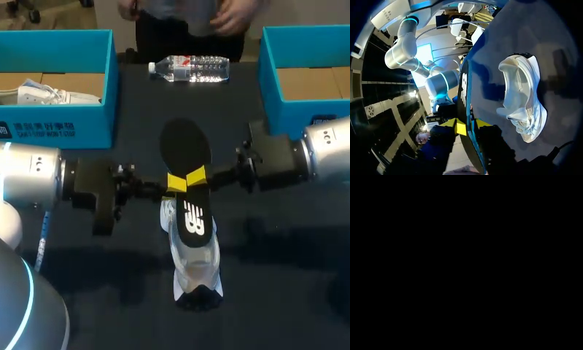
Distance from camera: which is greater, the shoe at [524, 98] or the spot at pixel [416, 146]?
the spot at pixel [416, 146]

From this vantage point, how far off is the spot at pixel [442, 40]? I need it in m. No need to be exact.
1.93 meters

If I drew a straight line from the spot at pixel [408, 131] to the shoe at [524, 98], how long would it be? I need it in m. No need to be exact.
5.56 meters

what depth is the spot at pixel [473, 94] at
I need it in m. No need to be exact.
0.78 meters

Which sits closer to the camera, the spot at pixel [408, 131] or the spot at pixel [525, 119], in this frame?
the spot at pixel [525, 119]

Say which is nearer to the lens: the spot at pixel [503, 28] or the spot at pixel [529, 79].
the spot at pixel [529, 79]

